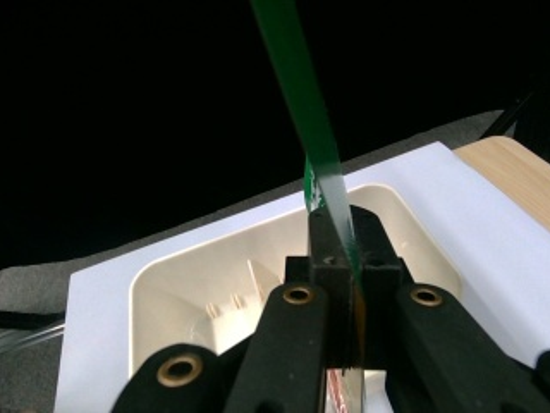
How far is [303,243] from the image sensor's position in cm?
35.5

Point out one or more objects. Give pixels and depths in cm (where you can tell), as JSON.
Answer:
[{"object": "tray", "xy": [222, 284], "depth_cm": 35.9}, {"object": "packet", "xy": [303, 110]}]

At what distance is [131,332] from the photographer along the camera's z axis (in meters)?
0.276

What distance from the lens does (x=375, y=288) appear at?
0.074m

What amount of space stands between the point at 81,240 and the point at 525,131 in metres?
1.561

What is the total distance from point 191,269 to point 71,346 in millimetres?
167

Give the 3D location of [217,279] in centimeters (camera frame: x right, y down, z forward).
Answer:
(-5.3, 6.8, 35.3)

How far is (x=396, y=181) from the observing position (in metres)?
0.466

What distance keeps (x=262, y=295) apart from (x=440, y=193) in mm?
249

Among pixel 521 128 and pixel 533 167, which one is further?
pixel 521 128

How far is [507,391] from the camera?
48 mm

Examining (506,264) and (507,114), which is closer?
(506,264)

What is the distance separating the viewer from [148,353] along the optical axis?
0.287 m

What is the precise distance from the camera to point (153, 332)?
309 mm

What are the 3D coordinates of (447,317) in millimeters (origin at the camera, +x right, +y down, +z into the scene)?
(30, 19, 62)

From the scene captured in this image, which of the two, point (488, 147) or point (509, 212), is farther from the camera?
point (488, 147)

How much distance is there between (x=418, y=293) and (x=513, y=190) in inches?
18.28

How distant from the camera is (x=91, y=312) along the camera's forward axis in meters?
0.418
